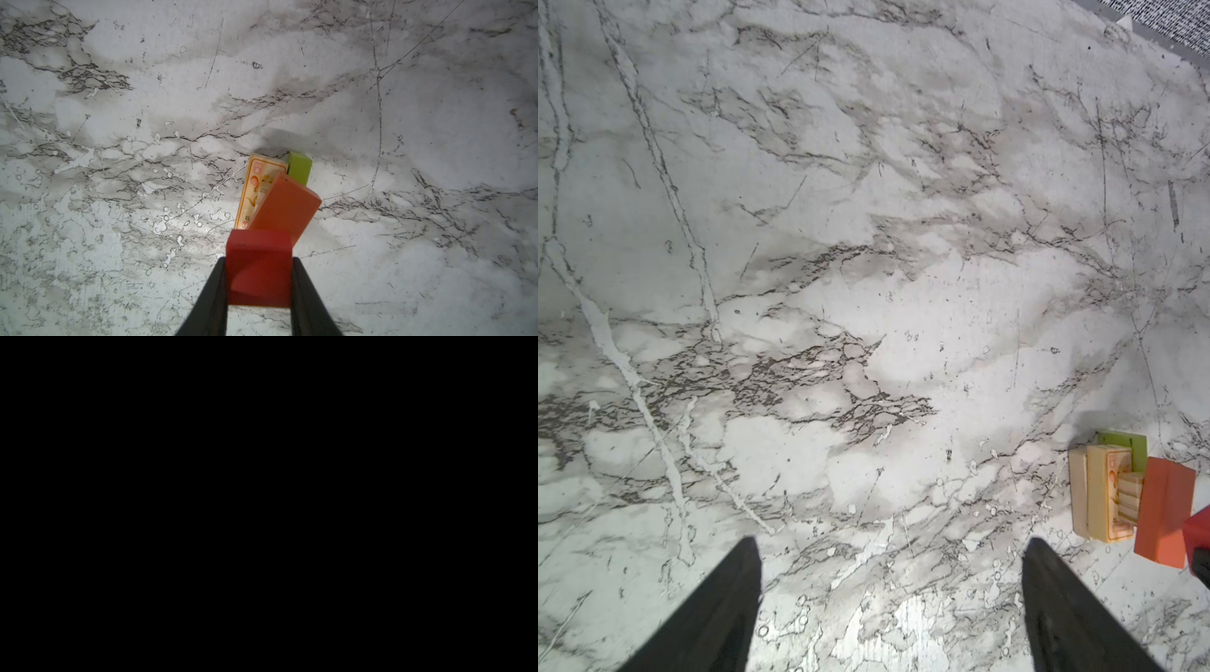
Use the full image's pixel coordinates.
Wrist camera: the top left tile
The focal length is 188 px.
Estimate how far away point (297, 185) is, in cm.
11.1
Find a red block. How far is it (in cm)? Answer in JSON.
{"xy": [259, 282], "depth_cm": 8.7}
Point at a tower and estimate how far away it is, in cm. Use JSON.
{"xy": [284, 209], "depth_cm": 11.3}
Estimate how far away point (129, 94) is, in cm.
16.7
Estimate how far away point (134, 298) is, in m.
0.196
